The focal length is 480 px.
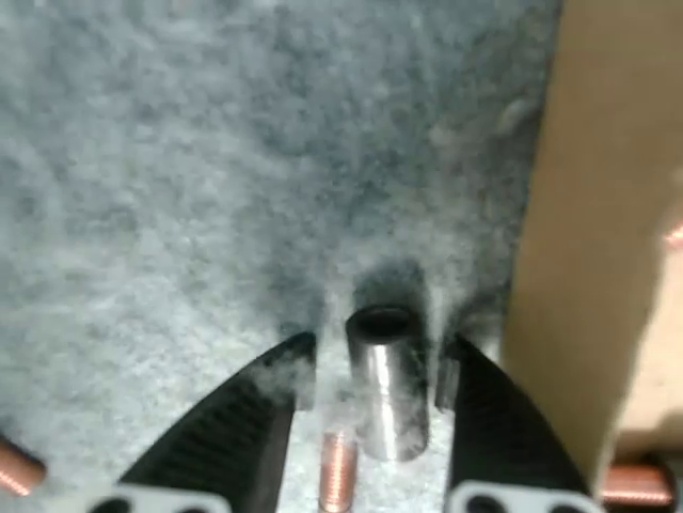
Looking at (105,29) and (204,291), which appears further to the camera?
(204,291)

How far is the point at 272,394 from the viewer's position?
0.328 ft

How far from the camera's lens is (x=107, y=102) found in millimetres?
90

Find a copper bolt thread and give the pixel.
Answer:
(337, 471)

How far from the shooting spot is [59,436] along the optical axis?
0.406 ft

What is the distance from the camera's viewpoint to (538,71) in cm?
8.7

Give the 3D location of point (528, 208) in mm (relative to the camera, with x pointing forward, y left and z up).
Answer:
(98, -35, 10)

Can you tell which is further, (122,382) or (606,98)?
(122,382)

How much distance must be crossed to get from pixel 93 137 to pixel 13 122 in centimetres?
1.5

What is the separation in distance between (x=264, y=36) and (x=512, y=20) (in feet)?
0.14

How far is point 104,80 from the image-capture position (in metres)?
0.09

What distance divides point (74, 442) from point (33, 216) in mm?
62

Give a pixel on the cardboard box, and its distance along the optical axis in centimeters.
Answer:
[599,215], 7.5 centimeters

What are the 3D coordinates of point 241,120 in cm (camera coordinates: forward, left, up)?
(9.1, 2.1, 2.6)

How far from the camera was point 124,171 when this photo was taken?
0.312 ft

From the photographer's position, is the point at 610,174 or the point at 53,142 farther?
the point at 53,142

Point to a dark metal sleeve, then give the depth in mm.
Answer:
[387,376], 103 mm

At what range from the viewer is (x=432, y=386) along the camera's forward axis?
0.381 feet

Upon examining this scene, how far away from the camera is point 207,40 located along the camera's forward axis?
0.09m
